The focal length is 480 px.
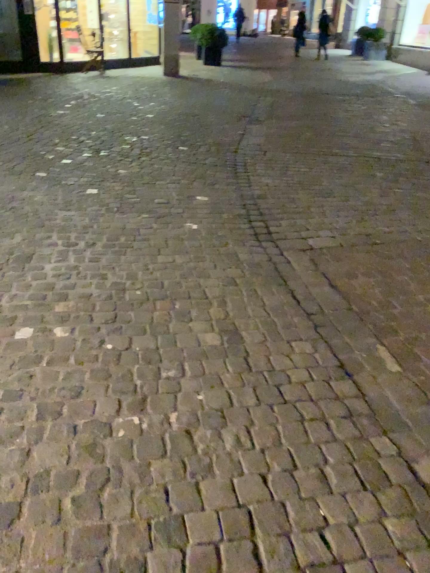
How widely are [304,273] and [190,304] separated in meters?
0.77

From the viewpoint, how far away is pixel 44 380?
1.80m

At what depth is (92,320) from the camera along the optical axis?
7.14ft

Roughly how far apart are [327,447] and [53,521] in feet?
2.96

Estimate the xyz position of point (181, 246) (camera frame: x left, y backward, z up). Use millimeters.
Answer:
(204, -2965, 212)

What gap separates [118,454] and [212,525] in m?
0.38

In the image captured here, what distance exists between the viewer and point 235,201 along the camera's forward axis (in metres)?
3.76

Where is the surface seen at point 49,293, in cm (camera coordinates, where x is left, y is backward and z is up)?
(81, -234, -6)

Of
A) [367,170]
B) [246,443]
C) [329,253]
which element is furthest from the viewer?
[367,170]

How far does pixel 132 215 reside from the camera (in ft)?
10.9

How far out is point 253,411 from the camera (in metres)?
1.77

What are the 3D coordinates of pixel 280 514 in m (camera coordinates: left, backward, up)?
(-0.19, -1.41, -0.69)

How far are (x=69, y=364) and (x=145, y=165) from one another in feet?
9.33

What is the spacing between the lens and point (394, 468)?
5.27ft

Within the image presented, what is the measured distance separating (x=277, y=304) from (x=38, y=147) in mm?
3319

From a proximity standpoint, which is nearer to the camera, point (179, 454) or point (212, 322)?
point (179, 454)

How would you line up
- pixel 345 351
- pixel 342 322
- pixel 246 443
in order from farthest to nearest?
pixel 342 322 > pixel 345 351 > pixel 246 443

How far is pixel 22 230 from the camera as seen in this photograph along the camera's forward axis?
2.94 metres

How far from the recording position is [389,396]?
192 centimetres

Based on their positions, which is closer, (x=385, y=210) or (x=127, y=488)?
(x=127, y=488)

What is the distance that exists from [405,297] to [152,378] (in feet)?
4.83

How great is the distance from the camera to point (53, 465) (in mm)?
1483

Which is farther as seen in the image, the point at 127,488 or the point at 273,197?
the point at 273,197
